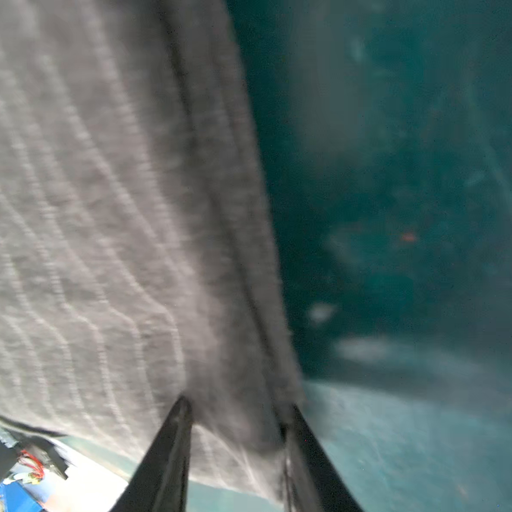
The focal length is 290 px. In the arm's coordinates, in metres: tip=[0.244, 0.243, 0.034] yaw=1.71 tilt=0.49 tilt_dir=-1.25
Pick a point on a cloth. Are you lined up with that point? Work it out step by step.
Cloth: pixel (45, 195)
Spot straight below the gripper: (221, 418)
Gap right in the picture ≈ -0.040 m
Gap up in the picture ≈ 0.068 m
Picture right, in the arm's axes = (cos(yaw), sin(yaw)) = (cos(1.71), sin(1.71)) = (-0.139, 0.990)
Picture up, in the arm's axes = (-sin(yaw), cos(yaw)) = (-0.990, -0.139)
Move = gap right × picture right + gap up × picture up = -0.040 × (-0.139, 0.990) + 0.068 × (-0.990, -0.139) = (-0.062, -0.049) m
Goal = tip + move = (0.244, 0.243) + (-0.062, -0.049) = (0.182, 0.194) m
Distance to move = √((-0.062)² + (-0.049)²) = 0.079 m
Lined up (within 0.02 m)? 0.079 ≥ 0.02, so no
